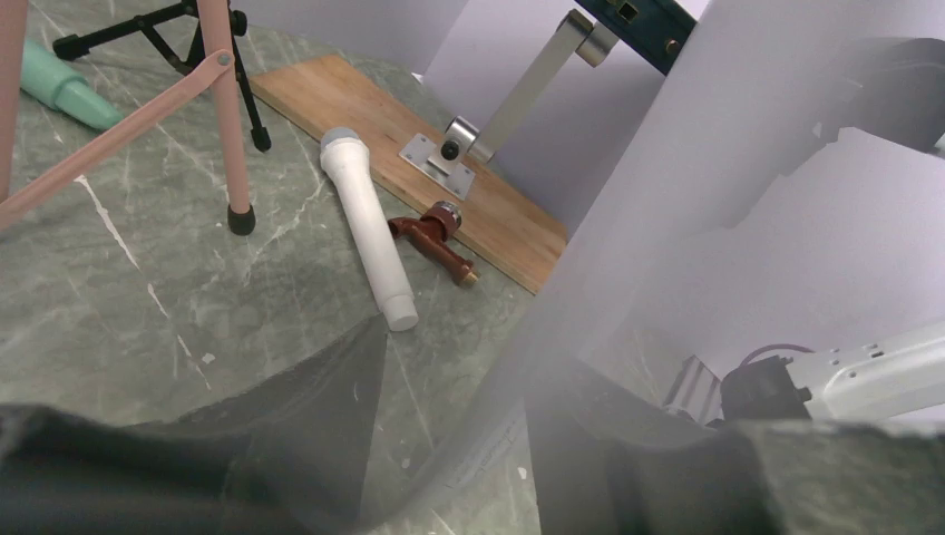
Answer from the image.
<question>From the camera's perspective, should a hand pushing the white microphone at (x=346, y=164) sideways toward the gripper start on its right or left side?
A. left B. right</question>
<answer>A</answer>
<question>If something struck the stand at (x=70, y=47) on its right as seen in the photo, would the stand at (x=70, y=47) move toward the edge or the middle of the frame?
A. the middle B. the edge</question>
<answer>B</answer>
